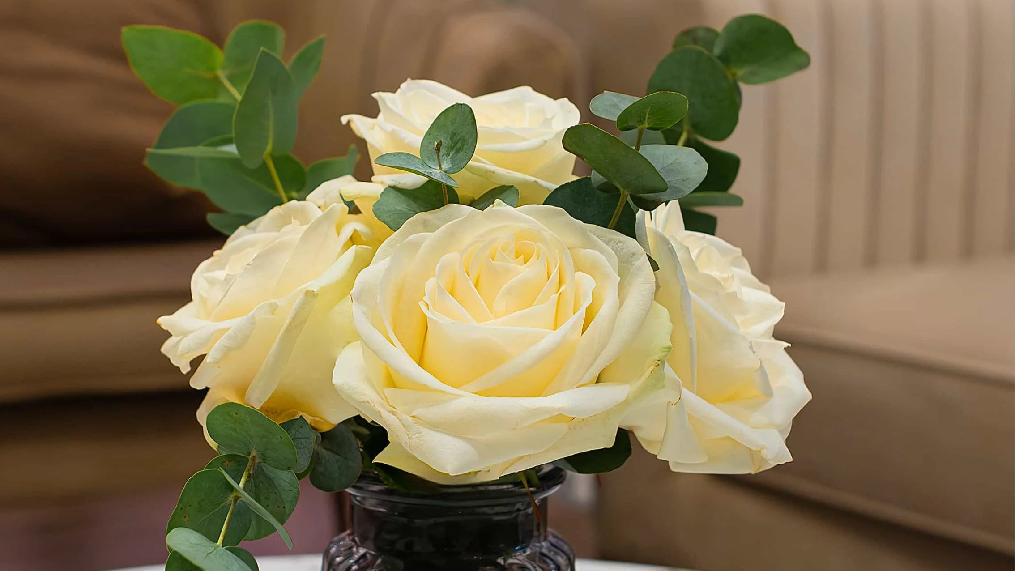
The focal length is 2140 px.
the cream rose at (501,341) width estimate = 4 inches
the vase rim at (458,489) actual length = 3 inches
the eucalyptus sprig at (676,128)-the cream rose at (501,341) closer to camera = the cream rose
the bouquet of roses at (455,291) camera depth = 26 inches
